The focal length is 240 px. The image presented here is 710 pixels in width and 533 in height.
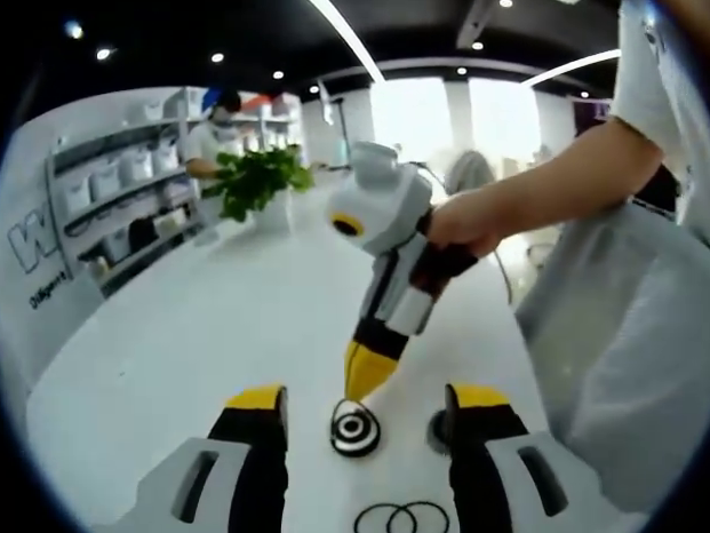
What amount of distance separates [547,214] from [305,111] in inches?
221.07

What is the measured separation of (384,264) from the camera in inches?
8.27

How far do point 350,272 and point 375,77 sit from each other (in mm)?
4961

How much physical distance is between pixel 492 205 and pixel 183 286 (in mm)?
658

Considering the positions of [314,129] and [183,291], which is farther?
[314,129]

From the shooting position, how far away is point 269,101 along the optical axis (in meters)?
3.268

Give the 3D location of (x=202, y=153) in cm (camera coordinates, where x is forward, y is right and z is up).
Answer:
(113.6, -91.5, 68.1)

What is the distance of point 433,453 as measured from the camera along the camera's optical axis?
14.4 centimetres

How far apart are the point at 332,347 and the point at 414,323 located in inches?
5.92

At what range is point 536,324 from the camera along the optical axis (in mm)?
238

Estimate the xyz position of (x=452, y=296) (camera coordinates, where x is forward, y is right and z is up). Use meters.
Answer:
(0.326, 0.139, -0.043)

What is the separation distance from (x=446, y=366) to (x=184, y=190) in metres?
3.073

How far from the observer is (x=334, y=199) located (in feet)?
0.584

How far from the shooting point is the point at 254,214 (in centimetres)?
76.8

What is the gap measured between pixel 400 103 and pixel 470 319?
208.58 inches

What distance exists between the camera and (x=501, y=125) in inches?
145.31

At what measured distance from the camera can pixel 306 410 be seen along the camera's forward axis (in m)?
0.202

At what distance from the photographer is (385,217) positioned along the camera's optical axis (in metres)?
0.167

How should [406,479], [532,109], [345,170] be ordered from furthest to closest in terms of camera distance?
[532,109]
[345,170]
[406,479]

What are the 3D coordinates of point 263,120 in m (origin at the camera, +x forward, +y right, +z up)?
(2.872, -1.327, 2.108)

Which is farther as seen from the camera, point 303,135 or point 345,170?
point 303,135

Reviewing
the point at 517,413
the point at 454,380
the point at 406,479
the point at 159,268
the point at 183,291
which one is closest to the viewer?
the point at 406,479

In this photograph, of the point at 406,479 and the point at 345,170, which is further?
the point at 345,170
